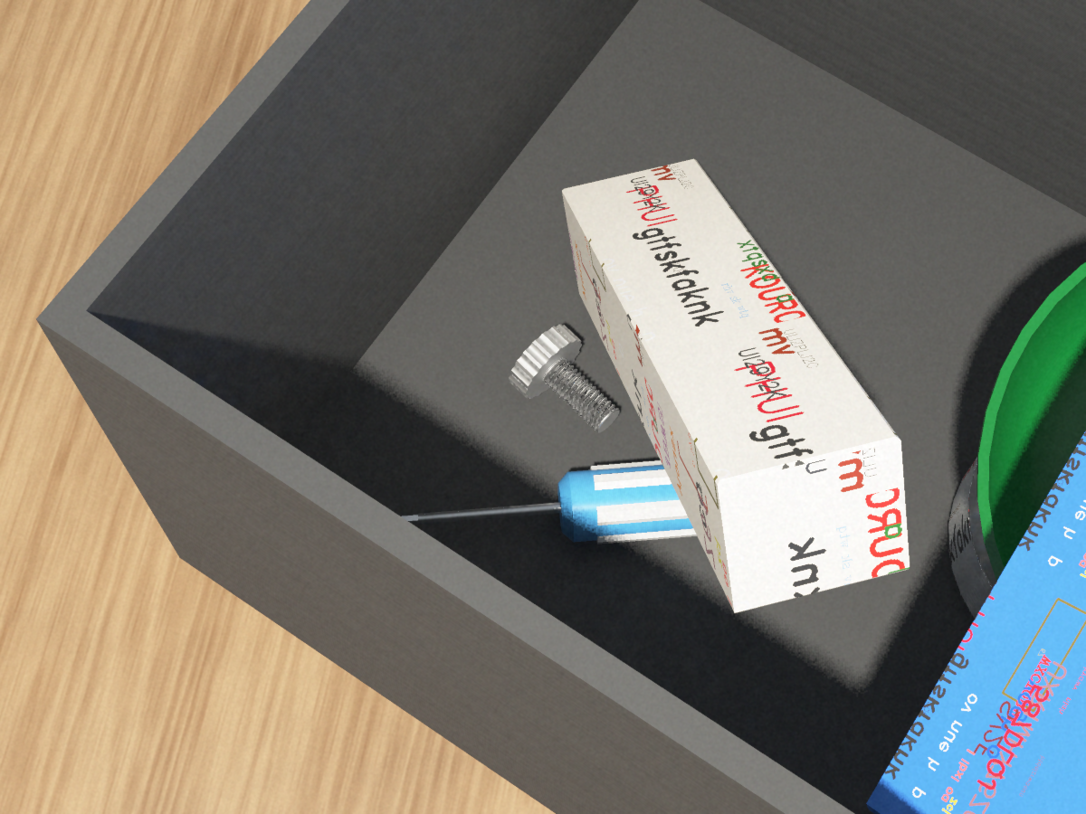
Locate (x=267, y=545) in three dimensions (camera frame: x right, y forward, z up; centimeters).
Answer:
(-6.6, 42.9, -3.3)

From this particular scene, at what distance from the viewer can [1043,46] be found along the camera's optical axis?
518 mm

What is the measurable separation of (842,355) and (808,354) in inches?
4.86

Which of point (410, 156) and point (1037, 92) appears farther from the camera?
point (1037, 92)

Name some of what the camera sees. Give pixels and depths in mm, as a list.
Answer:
- bolt [561,376]: 533 mm
- screwdriver [599,506]: 513 mm

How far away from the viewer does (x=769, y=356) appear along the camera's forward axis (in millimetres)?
436

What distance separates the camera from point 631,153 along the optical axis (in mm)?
580

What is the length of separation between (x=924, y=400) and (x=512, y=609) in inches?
9.35

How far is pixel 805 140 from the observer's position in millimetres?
583

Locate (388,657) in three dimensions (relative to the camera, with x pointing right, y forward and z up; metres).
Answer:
(-0.040, 0.457, -0.064)

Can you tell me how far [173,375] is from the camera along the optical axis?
368mm

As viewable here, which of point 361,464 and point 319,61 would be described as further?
point 361,464

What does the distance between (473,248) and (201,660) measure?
0.15 metres

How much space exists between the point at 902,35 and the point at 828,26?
0.093 feet

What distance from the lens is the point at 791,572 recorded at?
16.12 inches

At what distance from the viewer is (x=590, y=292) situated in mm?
533

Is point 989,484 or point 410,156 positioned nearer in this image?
point 989,484

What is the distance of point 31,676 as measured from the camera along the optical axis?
1.696ft
